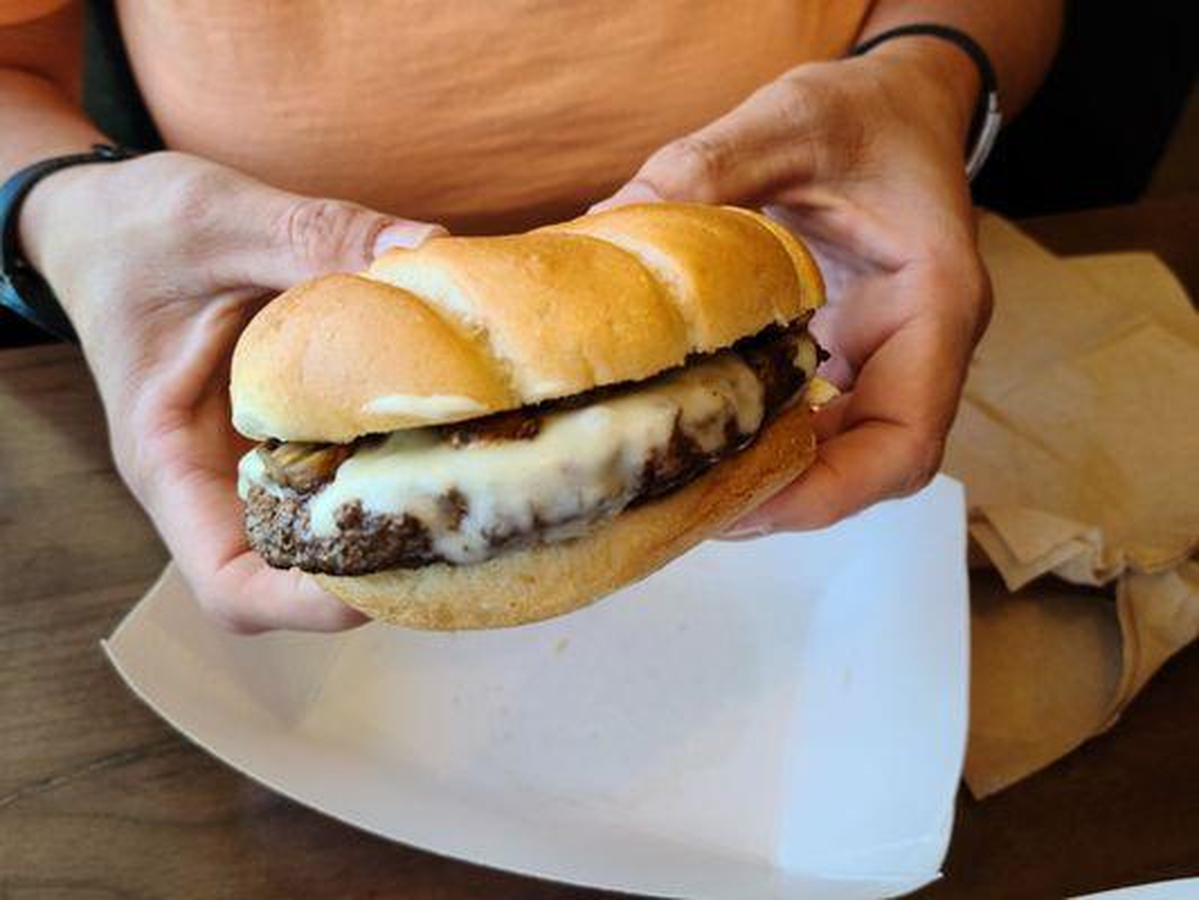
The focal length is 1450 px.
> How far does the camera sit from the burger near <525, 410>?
~290 millimeters
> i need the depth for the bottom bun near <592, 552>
~306 millimeters
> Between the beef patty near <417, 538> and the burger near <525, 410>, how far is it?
~33 millimeters
